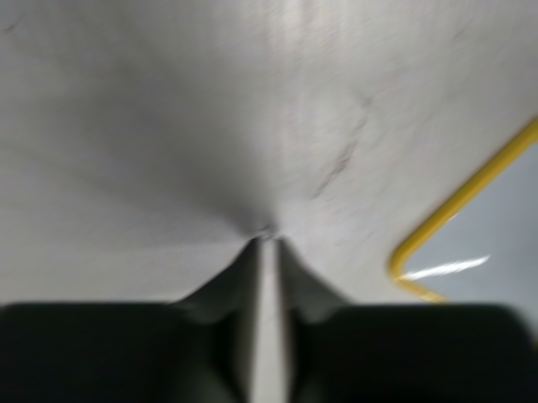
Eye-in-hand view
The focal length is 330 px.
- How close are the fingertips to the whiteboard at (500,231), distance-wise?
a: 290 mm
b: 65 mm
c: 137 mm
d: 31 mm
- c
